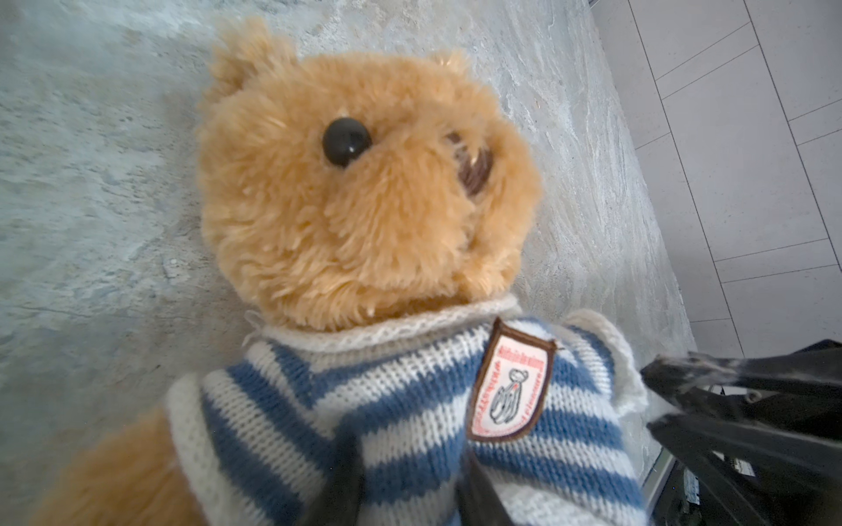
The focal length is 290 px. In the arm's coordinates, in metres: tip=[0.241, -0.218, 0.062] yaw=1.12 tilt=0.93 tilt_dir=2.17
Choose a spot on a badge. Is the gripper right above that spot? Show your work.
Badge: pixel (510, 387)
Going straight down, the gripper lands at: (335, 427)
Offset right in the picture ≈ 0.016 m
Offset up in the picture ≈ 0.018 m
Picture right, in the arm's axes = (cos(yaw), sin(yaw)) = (cos(1.12), sin(1.12)) = (0.436, 0.900)
Picture up, in the arm's axes = (-sin(yaw), cos(yaw)) = (-0.900, 0.436)
Move = offset right · picture right + offset up · picture up = 0.016 · (0.436, 0.900) + 0.018 · (-0.900, 0.436) = (-0.009, 0.022) m
Goal = tip + move = (0.241, -0.218) + (-0.009, 0.022) = (0.232, -0.196) m
Distance to move = √((-0.009)² + 0.022²) = 0.024 m
Lined up (within 0.02 m)? 0.024 ≥ 0.02, so no
